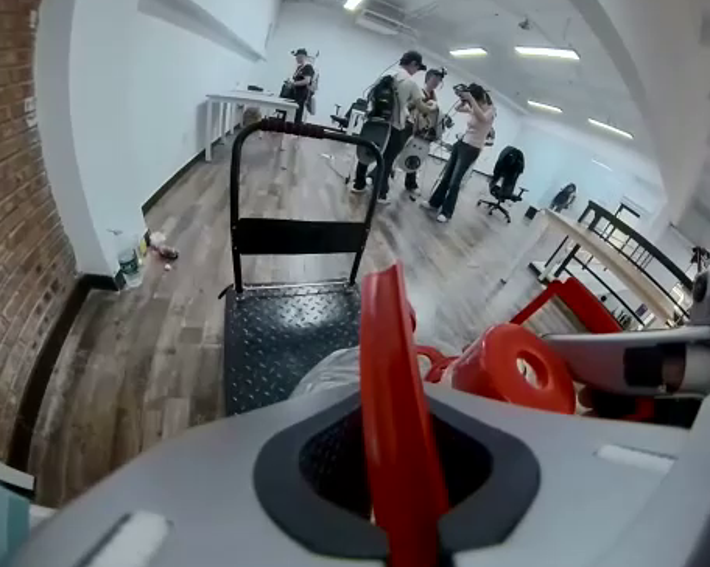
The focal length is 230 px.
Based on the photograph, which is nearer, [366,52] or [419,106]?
[419,106]

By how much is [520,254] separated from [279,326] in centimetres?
186.8

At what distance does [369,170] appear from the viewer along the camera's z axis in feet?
7.938

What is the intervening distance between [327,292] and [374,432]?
1.013 meters

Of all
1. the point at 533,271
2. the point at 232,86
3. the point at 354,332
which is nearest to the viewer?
the point at 354,332

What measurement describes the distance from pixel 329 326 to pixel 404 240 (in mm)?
1262

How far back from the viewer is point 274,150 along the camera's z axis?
3.026 m

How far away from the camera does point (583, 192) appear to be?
3679 mm

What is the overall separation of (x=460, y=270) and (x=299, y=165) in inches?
90.42

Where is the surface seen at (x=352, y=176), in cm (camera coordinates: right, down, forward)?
(-4.6, -122.6, 253.9)

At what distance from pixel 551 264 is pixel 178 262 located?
3.147 meters

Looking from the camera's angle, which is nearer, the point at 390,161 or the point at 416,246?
the point at 416,246

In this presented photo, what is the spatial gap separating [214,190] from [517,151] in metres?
3.859

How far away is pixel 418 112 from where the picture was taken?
202.6 cm

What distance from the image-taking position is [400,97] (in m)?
1.805

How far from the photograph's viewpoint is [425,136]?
2.270 metres

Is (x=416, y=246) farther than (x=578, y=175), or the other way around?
(x=578, y=175)

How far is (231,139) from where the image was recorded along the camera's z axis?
9.850ft

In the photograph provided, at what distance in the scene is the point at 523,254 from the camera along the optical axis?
161.6 cm

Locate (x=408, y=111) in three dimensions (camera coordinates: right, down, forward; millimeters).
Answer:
(502, -1733, 1956)

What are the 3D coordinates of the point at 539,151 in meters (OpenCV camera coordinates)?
(4.575, -3.286, 4.256)

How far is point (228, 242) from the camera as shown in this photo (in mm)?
1389

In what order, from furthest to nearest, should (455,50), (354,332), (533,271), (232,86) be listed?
(455,50) → (232,86) → (533,271) → (354,332)
